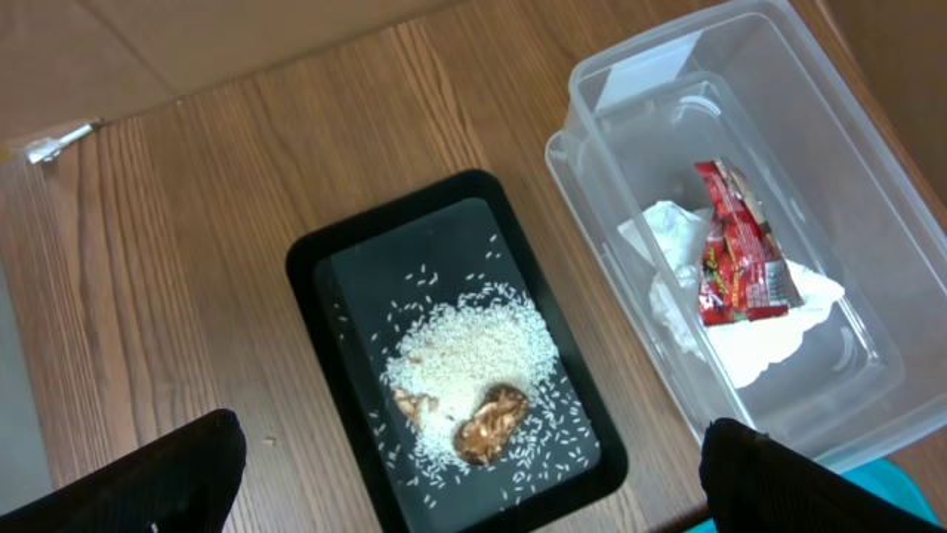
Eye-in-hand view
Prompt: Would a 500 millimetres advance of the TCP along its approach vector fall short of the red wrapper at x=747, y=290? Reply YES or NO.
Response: NO

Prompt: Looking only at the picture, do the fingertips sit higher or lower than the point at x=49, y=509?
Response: higher

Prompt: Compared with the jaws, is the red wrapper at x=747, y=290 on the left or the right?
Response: right

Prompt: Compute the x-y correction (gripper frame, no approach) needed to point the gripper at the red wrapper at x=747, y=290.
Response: right 203 millimetres, down 100 millimetres

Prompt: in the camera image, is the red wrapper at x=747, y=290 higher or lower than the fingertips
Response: higher

